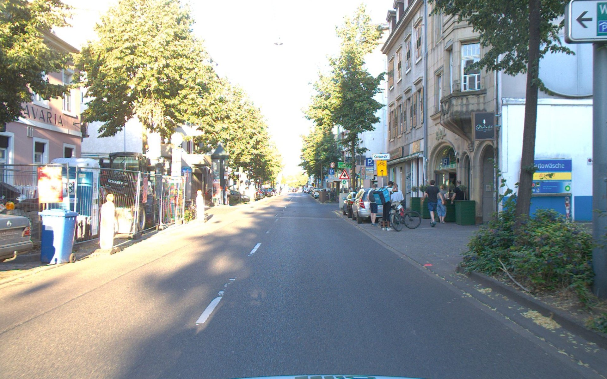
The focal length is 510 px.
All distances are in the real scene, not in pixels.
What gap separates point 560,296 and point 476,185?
15.5 metres

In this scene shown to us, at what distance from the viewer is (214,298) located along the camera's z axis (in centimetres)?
708

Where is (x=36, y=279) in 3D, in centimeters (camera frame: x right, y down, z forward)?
(-475, 155, 892)

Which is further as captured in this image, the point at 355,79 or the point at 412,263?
the point at 355,79

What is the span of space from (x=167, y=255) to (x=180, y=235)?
5.46 m

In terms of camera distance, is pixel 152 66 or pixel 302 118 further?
pixel 302 118

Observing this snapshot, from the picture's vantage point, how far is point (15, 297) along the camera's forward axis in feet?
24.0

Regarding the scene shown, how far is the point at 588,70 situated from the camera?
1864 centimetres

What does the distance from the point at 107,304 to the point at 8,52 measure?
23.7 ft

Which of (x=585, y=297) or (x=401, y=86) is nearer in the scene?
(x=585, y=297)

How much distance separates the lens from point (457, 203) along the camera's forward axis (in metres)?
22.1

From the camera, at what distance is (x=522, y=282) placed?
7.46 meters

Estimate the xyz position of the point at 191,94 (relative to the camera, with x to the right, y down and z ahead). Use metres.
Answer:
(-5.58, -4.18, 24.40)

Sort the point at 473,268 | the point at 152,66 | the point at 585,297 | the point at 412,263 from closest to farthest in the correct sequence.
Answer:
the point at 585,297 < the point at 473,268 < the point at 412,263 < the point at 152,66

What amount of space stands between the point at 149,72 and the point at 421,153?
1550cm

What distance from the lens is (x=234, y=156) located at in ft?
170

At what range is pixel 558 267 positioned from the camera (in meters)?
6.81

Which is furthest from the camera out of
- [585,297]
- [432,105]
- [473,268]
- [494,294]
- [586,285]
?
[432,105]

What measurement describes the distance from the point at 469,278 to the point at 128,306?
555 cm

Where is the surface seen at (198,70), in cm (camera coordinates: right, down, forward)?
(-512, -518, 2383)

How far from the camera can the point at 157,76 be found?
22.4 metres

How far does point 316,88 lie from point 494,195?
1601 centimetres

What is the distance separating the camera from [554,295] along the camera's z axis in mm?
6723
